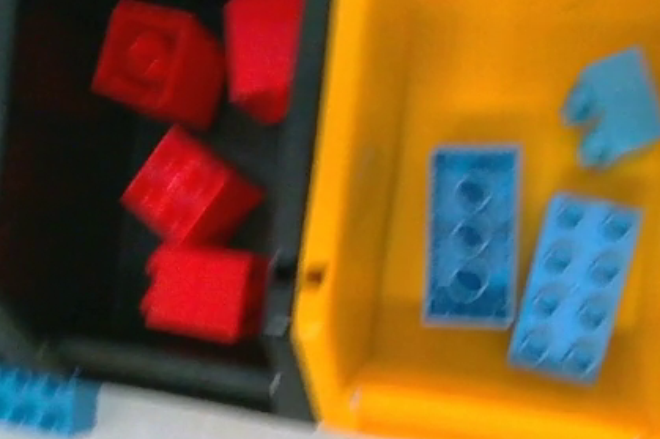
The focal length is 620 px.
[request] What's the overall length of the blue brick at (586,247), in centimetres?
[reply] 6.3cm
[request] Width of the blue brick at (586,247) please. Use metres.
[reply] 0.031m
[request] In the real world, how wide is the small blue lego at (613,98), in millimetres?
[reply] 32mm
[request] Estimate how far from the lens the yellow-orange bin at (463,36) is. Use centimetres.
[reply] 24.1cm
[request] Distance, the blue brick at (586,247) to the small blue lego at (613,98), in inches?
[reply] 2.0in
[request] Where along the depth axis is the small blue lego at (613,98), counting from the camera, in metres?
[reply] 0.204m
